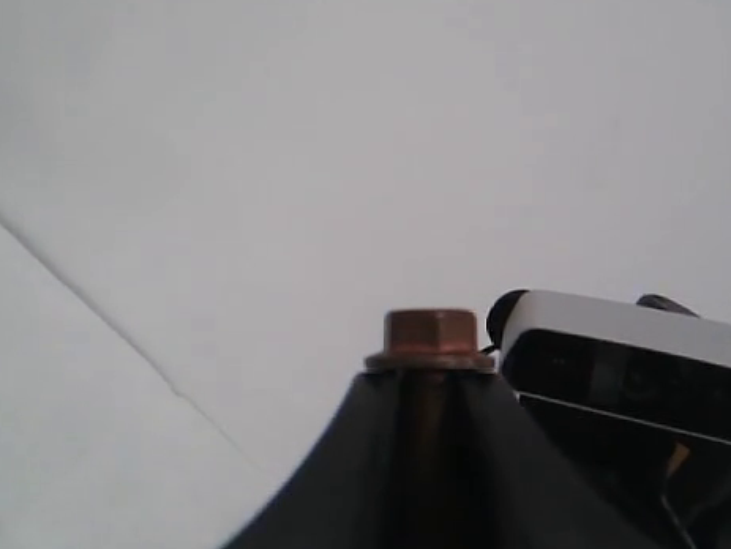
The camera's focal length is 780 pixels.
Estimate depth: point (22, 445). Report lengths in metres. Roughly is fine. 0.57 m
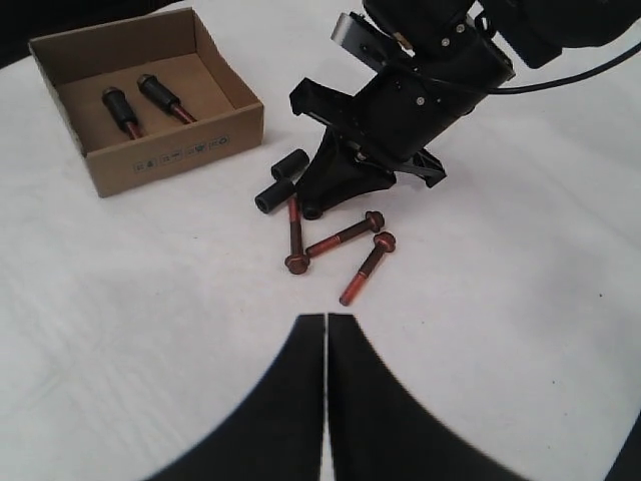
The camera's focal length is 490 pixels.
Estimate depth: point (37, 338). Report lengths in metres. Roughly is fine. 0.33 m
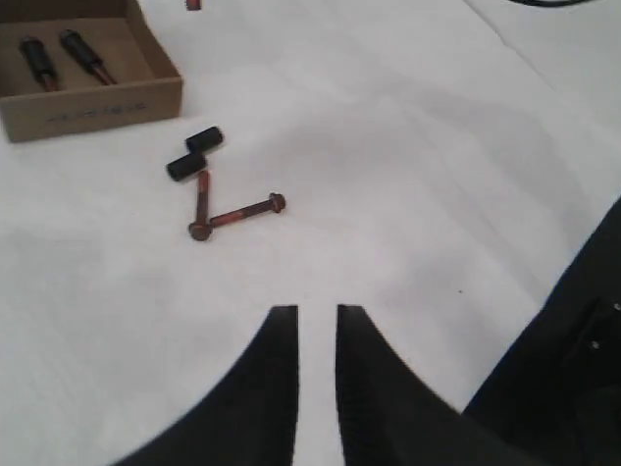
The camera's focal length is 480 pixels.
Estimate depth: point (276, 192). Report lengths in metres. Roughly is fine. 0.46 m
